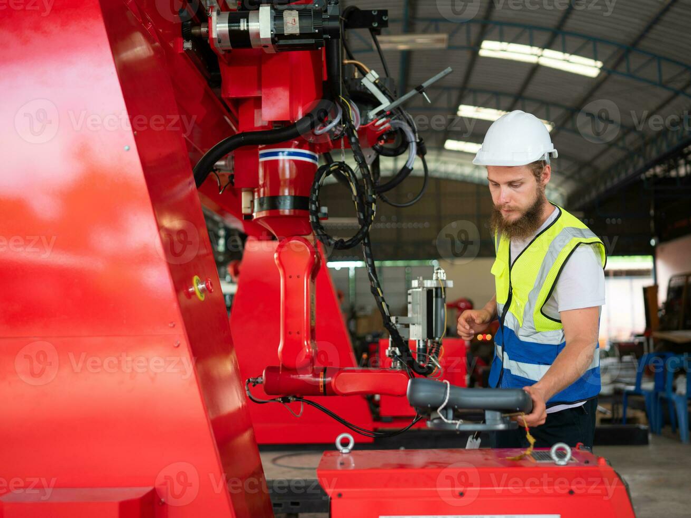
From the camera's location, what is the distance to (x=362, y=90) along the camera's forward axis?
9.04 ft

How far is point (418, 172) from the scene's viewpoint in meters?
22.4

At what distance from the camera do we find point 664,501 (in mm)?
3971

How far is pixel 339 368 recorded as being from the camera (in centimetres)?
282

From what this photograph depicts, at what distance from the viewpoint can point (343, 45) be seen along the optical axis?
2579 millimetres

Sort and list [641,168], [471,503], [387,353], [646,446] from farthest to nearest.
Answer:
[641,168]
[646,446]
[387,353]
[471,503]

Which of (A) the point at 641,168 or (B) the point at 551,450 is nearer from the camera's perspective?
(B) the point at 551,450

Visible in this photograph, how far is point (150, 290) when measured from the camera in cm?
142

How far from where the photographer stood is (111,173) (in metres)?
1.42

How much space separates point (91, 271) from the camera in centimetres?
143

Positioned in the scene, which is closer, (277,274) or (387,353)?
(387,353)

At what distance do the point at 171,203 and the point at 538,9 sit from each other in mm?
10513

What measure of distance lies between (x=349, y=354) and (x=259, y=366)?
631 millimetres

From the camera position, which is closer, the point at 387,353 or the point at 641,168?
the point at 387,353

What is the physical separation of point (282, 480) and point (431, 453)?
175 cm

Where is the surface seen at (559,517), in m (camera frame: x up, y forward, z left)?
(-0.51, 1.20, -0.42)

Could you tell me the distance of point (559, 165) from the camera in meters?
19.2

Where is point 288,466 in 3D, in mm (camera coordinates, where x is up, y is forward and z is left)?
(-1349, 3984, 366)

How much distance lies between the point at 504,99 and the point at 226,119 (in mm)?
13460

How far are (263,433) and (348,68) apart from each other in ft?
8.53

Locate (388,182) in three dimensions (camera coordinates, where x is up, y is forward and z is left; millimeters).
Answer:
(404, 3218, -228)

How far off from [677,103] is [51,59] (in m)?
14.0

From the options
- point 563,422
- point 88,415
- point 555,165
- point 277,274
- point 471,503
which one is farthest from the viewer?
point 555,165
